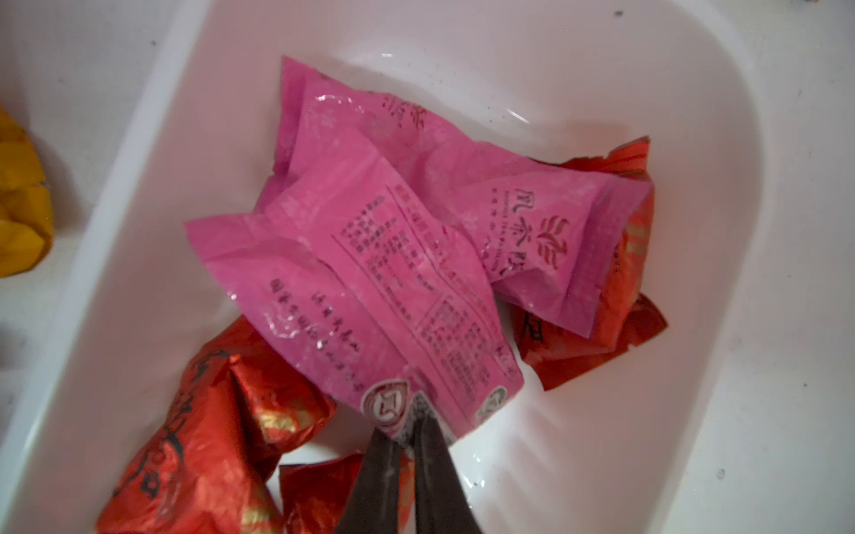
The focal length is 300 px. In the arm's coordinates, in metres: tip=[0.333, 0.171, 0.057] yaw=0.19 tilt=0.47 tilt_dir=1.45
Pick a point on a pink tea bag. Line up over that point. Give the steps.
Pink tea bag: pixel (357, 284)
Where the gripper would land: (417, 437)
Error right in the image ≈ -0.019 m
Error up in the image ≈ 0.045 m
Image right, in the arm's axes = (cos(yaw), sin(yaw)) = (cos(0.19), sin(0.19)) = (0.982, 0.189)
Image up, in the arm's axes = (-sin(yaw), cos(yaw)) = (-0.189, 0.982)
Move = error right · image right + error up · image up = -0.019 · (0.982, 0.189) + 0.045 · (-0.189, 0.982) = (-0.027, 0.041) m
New position = tip + move = (0.333, 0.171) + (-0.027, 0.041) = (0.306, 0.212) m
Length of the move = √((-0.027)² + 0.041²) = 0.049 m
Lined up already (within 0.02 m)? 0.049 ≥ 0.02, so no
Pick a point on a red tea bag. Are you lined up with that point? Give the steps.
Red tea bag: pixel (322, 501)
Where the gripper would land: (417, 437)
Error right in the image ≈ -0.030 m
Error up in the image ≈ -0.021 m
Image right, in the arm's axes = (cos(yaw), sin(yaw)) = (cos(0.19), sin(0.19)) = (0.982, 0.189)
Image up, in the arm's axes = (-sin(yaw), cos(yaw)) = (-0.189, 0.982)
Move = error right · image right + error up · image up = -0.030 · (0.982, 0.189) + (-0.021) · (-0.189, 0.982) = (-0.025, -0.026) m
New position = tip + move = (0.333, 0.171) + (-0.025, -0.026) = (0.308, 0.145) m
Length of the move = √((-0.025)² + (-0.026)²) = 0.036 m
Lined up (within 0.02 m)? 0.036 ≥ 0.02, so no
